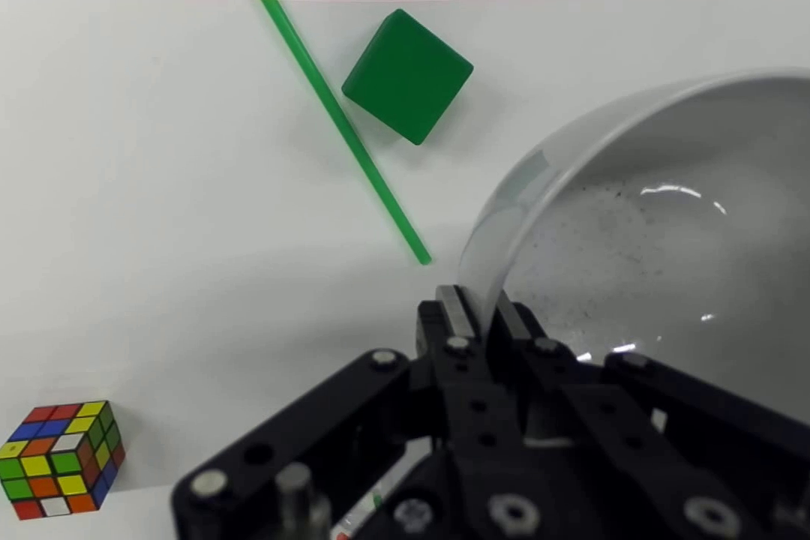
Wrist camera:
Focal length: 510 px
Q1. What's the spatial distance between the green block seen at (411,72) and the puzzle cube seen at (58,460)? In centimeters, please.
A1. 32.1 centimeters.

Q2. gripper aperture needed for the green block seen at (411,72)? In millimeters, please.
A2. 52 millimeters.

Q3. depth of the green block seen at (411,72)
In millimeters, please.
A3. 266 millimeters.

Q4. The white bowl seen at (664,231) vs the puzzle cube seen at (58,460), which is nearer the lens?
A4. The white bowl.

